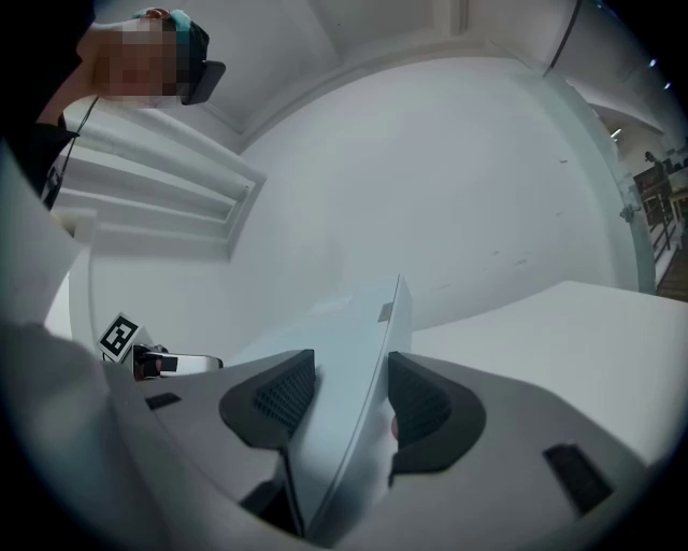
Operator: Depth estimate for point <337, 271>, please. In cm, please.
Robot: 80.1
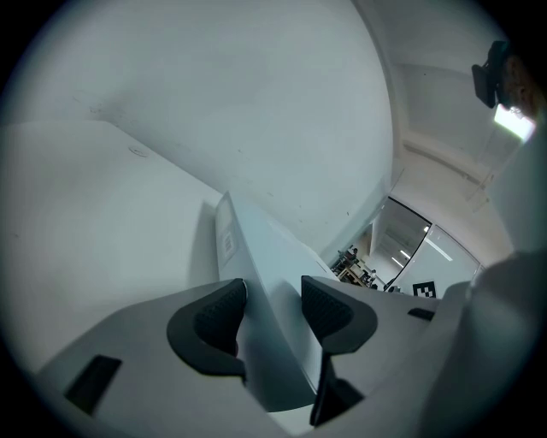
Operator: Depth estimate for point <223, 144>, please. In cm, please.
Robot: 48.3
